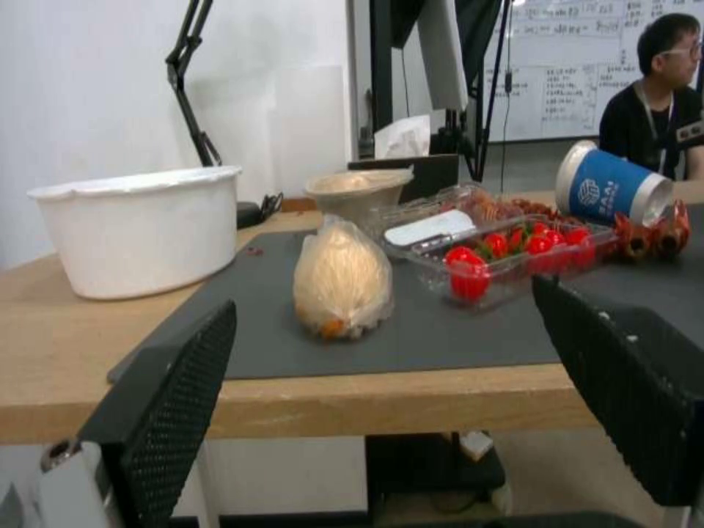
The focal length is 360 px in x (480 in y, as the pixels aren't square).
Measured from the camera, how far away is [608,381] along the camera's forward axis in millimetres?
85

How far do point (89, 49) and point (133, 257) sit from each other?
2.259 ft

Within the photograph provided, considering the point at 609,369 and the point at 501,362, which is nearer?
the point at 609,369

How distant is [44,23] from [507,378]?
1.091 meters

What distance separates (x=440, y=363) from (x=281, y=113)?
65.3 centimetres

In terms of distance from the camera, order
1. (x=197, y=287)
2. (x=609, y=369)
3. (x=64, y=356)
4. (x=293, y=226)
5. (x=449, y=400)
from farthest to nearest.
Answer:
(x=293, y=226) > (x=197, y=287) > (x=64, y=356) > (x=449, y=400) > (x=609, y=369)

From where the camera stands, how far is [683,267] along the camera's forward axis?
0.354 m

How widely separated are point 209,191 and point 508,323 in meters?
0.320

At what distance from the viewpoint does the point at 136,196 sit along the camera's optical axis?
35.1 cm

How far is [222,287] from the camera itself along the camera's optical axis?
40.0cm

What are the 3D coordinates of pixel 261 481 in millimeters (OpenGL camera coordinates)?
(-267, -484, -1075)

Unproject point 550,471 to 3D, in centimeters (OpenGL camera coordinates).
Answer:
(68.9, -52.8, -122.1)

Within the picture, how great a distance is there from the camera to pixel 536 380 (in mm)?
215

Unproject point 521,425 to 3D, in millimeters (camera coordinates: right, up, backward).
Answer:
(102, -71, -212)

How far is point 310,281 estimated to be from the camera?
27.5cm

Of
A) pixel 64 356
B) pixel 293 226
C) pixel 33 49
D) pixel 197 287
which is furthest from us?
pixel 33 49

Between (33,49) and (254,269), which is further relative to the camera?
(33,49)

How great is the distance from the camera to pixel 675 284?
31.6 centimetres

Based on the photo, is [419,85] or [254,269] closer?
[254,269]

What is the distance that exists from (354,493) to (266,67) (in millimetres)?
907

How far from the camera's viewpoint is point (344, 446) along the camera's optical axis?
3.405 ft

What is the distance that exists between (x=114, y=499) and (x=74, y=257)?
0.390 meters

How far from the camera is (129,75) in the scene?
32.41 inches
